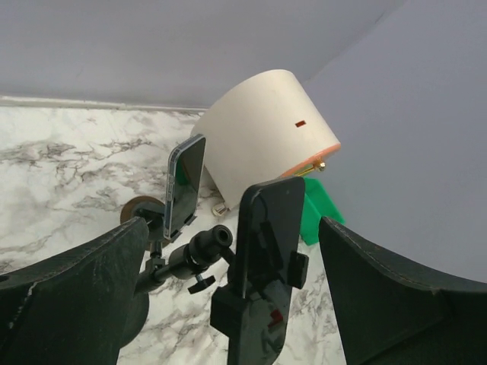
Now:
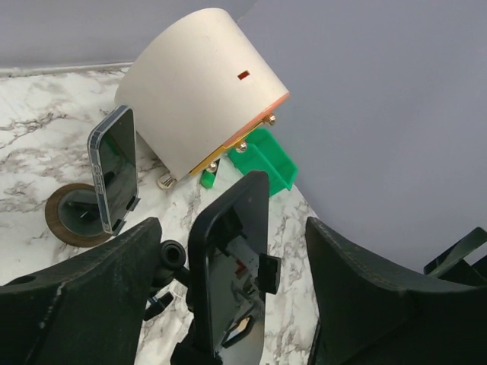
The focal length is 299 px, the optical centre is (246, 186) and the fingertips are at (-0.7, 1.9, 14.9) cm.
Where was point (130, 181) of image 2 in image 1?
[190, 203]
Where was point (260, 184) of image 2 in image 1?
[298, 184]
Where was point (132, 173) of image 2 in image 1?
[191, 199]
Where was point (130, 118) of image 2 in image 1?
[203, 146]
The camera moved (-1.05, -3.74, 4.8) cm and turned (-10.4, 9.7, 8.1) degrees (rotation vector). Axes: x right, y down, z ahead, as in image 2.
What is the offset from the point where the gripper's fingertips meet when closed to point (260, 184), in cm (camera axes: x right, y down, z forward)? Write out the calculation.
Same point in image 1: (298, 184)
Lens distortion: small
With the camera's turn undone = (298, 184) rotated by (10.4, -9.7, -8.1) degrees = (243, 126)
Disparity in y = 126 - 184 = -58 px
Pixels from centre = 126 - 186 = -60 px
Depth = (focal length * move down - pixels from centre * move ahead) / disparity = (299 * (-3.74) - (-60) * 4.8) / (-58) = (-1118.26 - (-288)) / (-58) = -830.26 / (-58) = 14.3 cm
Right of the camera = (x - centre x) * depth / focal length = (260 - 246) * 14.3 / 299 = 0.7 cm
Down from the camera = (y - centre y) * depth / focal length = (184 - 186) * 14.3 / 299 = -0.1 cm
Offset = (right, down, depth) - fingertips = (0.7, -0.1, 14.3) - (-0.7, 1.9, 14.9) = (1.4, -2.0, -0.6) cm
Would the fingertips close on that exact spot? maybe
